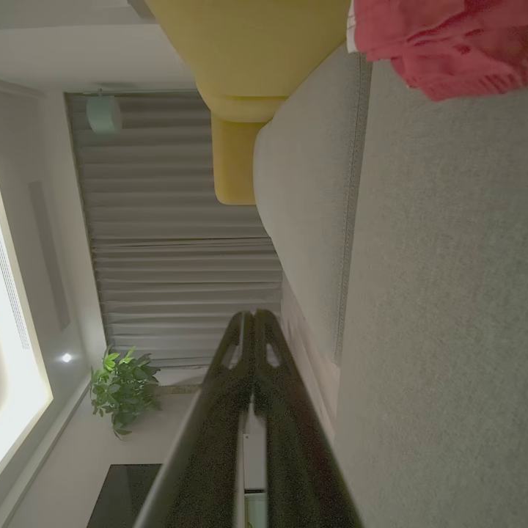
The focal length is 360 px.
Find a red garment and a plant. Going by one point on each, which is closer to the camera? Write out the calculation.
Red garment: at (472, 46), depth ≈ 10.7 cm
Plant: at (123, 382), depth ≈ 339.5 cm
Depths: 10.7 < 339.5
Closer: red garment
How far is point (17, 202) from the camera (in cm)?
305.8
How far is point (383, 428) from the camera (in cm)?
28.4
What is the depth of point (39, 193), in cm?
339.6
